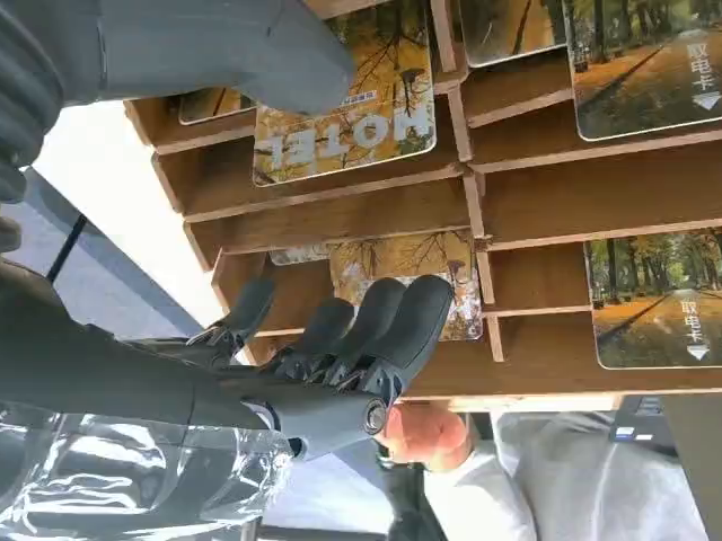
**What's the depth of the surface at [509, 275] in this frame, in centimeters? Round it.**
17 centimeters

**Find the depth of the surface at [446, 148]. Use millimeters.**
148 millimeters

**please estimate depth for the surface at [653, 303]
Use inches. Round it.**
6 inches

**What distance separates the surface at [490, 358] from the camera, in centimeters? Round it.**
18 centimeters

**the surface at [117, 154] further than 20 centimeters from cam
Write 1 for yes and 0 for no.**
1

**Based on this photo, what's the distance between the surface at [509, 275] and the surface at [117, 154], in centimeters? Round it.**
23 centimeters

